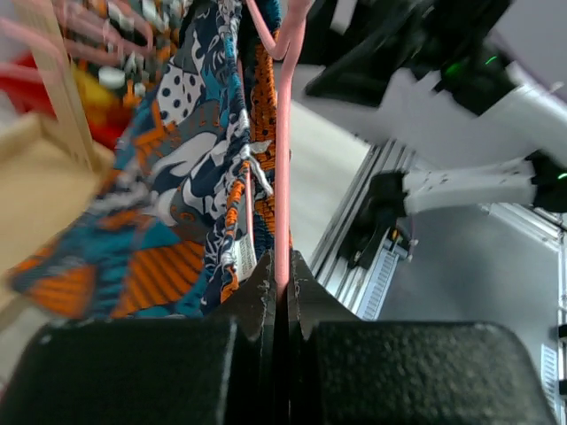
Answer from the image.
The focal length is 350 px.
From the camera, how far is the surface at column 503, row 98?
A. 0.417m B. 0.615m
A. 0.417m
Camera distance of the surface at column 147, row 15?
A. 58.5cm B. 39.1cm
A. 58.5cm
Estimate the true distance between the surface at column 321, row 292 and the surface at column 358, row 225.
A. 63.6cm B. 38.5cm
A. 63.6cm
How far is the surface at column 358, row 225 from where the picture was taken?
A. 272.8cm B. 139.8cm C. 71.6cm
C. 71.6cm
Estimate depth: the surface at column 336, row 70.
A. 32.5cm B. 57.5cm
A. 32.5cm
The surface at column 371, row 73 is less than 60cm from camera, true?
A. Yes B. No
A. Yes
